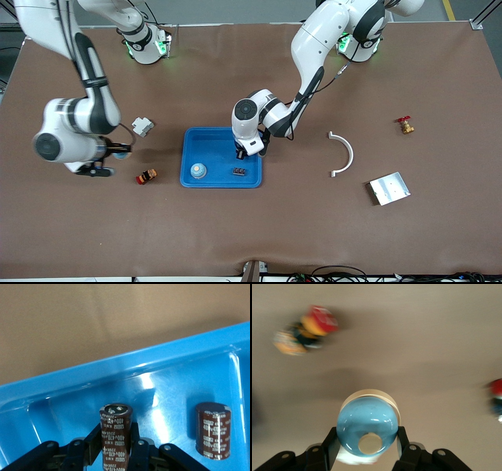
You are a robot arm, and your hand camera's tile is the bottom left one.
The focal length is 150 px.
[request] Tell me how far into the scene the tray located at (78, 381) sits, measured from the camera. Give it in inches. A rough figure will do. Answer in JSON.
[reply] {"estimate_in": 5}
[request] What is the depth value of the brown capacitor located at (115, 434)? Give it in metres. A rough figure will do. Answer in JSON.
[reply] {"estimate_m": 0.12}
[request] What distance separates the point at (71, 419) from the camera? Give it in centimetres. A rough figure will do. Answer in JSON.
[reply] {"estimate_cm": 15}
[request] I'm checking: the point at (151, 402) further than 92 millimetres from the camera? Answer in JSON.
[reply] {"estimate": true}
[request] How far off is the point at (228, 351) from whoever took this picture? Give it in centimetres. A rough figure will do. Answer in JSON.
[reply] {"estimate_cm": 15}
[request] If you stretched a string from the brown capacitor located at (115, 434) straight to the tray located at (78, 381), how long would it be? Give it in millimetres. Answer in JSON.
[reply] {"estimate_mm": 53}
